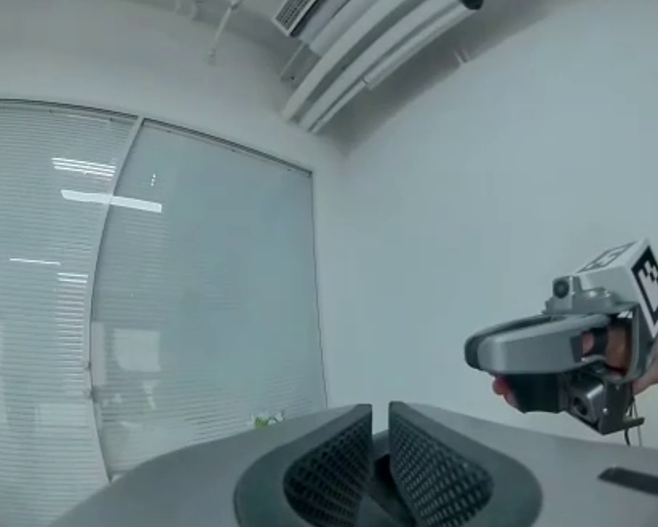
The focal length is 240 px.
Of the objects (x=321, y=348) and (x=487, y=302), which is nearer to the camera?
(x=487, y=302)

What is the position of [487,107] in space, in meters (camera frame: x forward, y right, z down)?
(0.991, 0.776, -0.854)

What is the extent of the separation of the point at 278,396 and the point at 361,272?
86.7 centimetres

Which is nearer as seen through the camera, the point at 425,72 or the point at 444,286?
the point at 444,286

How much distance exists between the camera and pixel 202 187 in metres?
1.239

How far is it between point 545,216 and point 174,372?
165.4cm

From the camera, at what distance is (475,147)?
1022 mm

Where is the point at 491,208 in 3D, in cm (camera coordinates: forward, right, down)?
(91.1, 70.2, -26.7)

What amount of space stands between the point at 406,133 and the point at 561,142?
3.047 ft

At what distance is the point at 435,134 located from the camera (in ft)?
4.064

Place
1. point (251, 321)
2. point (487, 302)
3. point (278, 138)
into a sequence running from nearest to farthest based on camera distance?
point (487, 302), point (251, 321), point (278, 138)

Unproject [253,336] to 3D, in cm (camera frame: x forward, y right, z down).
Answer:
(115.9, -38.1, 34.8)

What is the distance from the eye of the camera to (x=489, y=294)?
0.848 metres

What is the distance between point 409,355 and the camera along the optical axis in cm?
110.9

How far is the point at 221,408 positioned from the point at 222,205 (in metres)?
0.993

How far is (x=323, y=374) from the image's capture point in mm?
1296

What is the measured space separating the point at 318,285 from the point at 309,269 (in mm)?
112

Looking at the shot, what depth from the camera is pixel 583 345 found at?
9.8 cm

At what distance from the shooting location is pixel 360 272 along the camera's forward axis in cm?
151.9

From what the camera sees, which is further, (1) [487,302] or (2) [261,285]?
(2) [261,285]

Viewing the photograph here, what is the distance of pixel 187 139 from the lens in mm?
1255

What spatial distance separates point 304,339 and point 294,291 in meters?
0.273

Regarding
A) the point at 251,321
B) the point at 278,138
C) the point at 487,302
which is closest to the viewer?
the point at 487,302
